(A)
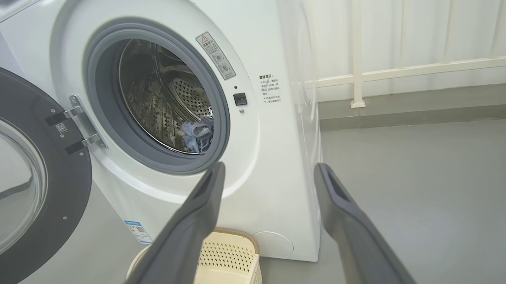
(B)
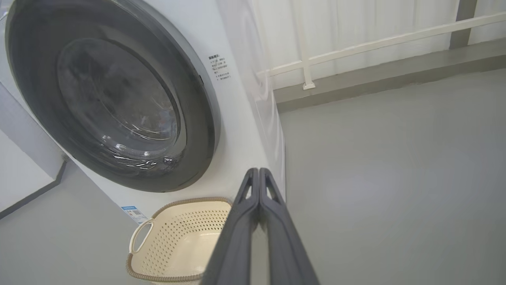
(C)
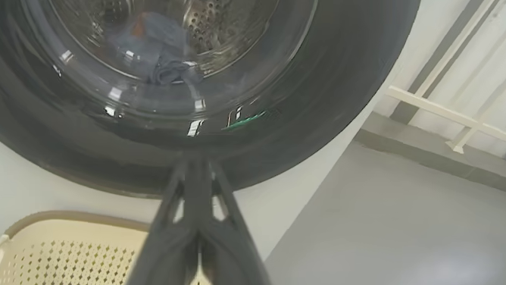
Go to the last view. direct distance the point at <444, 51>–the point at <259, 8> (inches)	46
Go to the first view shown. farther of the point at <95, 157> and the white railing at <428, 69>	white railing at <428, 69>
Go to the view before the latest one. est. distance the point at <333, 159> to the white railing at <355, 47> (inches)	27
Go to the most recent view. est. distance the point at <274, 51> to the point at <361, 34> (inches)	4
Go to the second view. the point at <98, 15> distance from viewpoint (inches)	12
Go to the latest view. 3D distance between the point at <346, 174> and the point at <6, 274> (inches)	38
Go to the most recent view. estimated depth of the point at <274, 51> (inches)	16
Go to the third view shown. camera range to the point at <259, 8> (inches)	15
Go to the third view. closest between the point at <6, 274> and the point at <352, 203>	point at <6, 274>
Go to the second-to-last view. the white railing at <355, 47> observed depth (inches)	39
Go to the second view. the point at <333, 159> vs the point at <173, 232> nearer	point at <173, 232>
